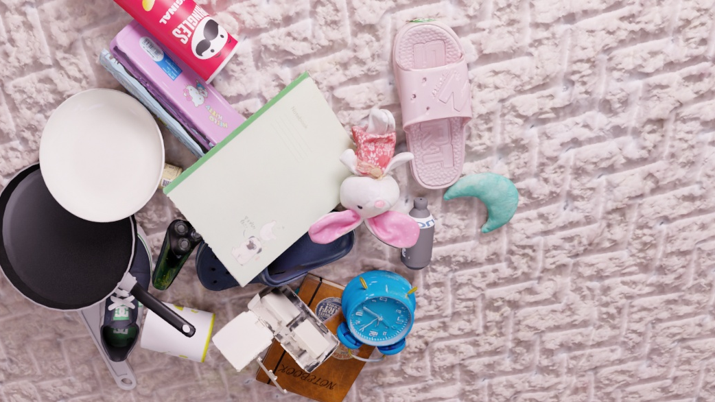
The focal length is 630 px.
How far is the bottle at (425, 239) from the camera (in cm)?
93.7
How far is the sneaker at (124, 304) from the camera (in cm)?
98.8
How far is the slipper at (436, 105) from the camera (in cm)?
83.8
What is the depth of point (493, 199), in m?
0.897
